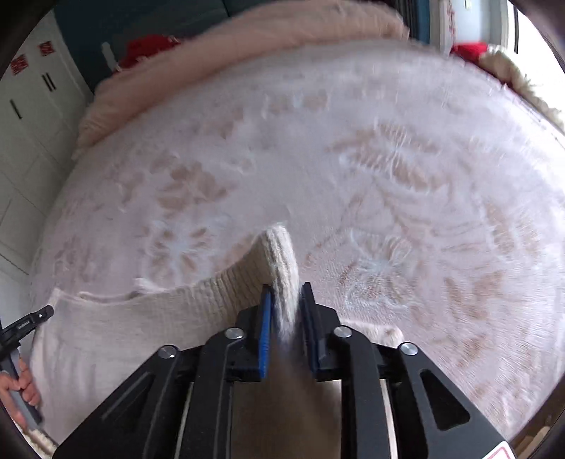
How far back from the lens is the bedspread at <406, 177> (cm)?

The bedspread at <406, 177> is at a depth of 19.4 cm.

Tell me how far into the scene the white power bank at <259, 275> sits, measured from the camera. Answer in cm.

I can't find the white power bank in this picture.

